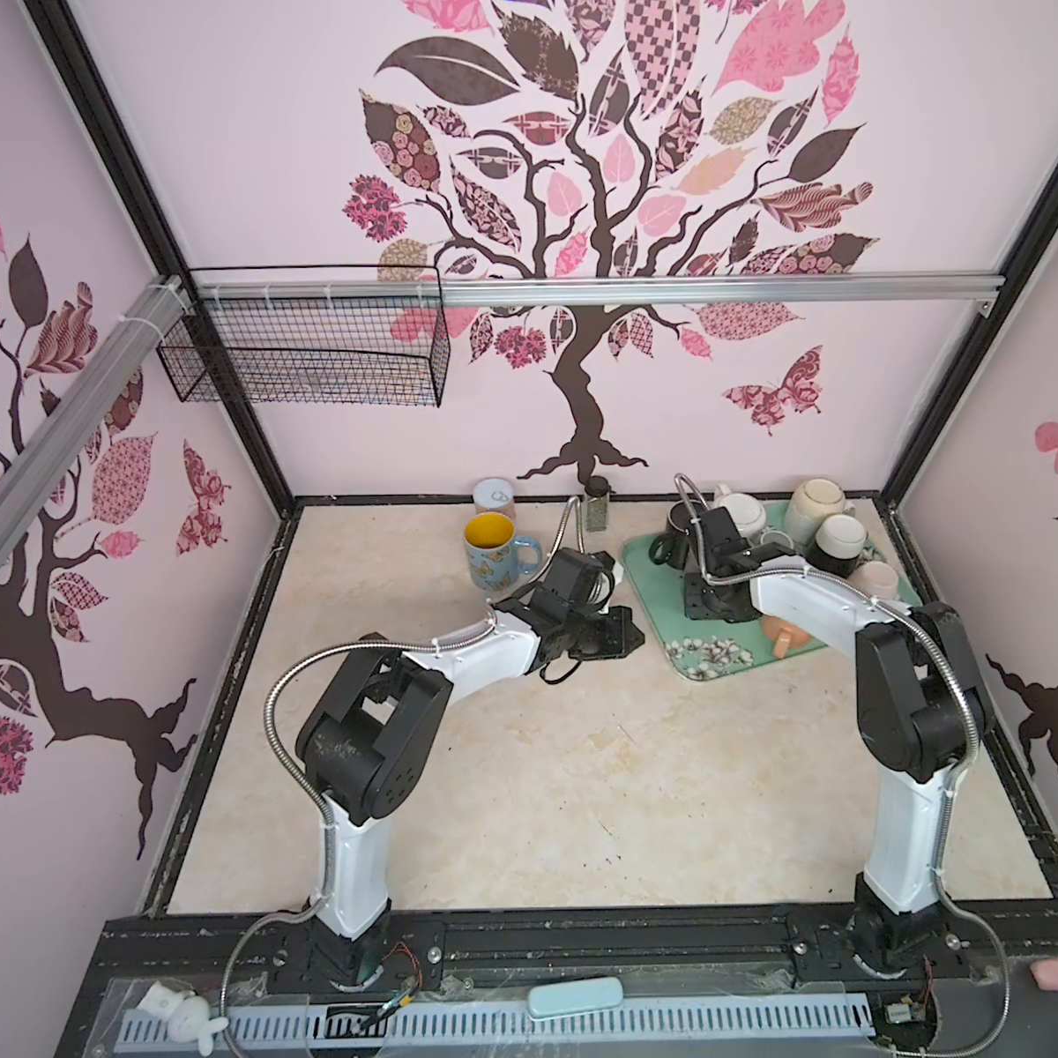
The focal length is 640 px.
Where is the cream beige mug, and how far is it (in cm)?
(814, 499), 110.6 cm
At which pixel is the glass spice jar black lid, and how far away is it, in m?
(597, 488), 1.129 m
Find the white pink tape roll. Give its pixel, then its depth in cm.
(492, 495), 115.9 cm
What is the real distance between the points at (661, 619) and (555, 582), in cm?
33.8
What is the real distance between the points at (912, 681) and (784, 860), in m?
0.41
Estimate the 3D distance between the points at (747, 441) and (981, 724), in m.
0.75
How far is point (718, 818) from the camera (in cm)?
86.2
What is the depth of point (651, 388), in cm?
110.9
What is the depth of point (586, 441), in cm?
119.8
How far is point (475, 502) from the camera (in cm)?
115.7
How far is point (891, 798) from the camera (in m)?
0.60
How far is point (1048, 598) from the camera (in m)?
0.82
